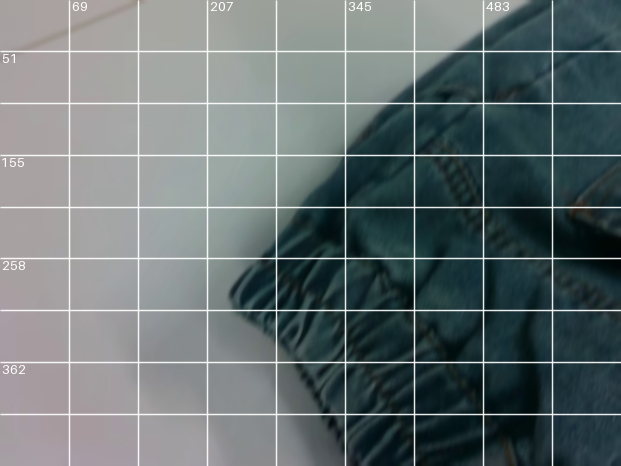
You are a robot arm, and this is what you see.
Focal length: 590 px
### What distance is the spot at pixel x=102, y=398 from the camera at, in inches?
8.5 inches

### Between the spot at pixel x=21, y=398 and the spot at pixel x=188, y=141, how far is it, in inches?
4.8 inches

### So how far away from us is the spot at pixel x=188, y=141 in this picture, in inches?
10.4 inches

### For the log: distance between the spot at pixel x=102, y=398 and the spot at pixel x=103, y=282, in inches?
1.8 inches

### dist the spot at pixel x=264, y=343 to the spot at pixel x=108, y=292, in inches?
2.6 inches

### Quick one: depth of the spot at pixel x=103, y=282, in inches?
9.3 inches

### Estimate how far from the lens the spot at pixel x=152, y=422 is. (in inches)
8.3 inches

